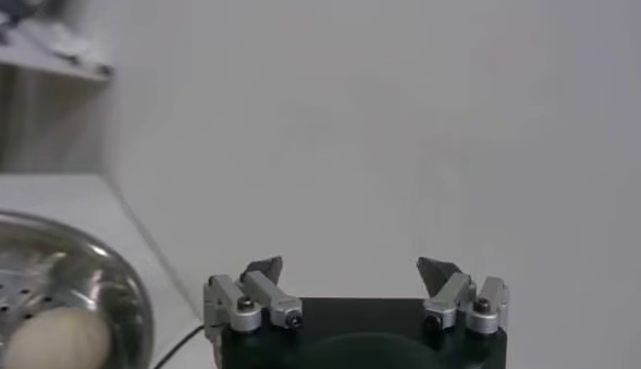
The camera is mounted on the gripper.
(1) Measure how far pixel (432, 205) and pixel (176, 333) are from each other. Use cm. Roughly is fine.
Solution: 46
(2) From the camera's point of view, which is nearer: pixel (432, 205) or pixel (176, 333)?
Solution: pixel (432, 205)
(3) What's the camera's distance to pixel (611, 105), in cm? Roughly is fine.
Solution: 27
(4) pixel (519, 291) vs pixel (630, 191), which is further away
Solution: pixel (519, 291)
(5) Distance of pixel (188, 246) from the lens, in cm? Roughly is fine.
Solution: 66
